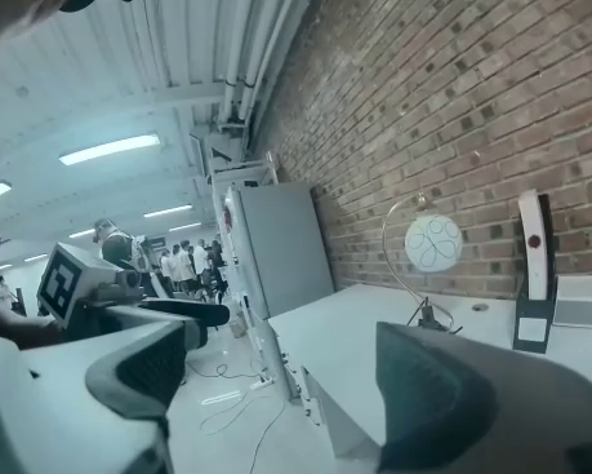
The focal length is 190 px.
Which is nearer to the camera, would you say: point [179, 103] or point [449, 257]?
Point [449, 257]
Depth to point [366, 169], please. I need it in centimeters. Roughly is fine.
About 92cm
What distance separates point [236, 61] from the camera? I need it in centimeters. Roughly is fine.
About 108cm
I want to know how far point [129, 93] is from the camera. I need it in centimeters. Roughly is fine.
About 124cm
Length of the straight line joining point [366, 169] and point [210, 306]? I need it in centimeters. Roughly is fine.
About 94cm
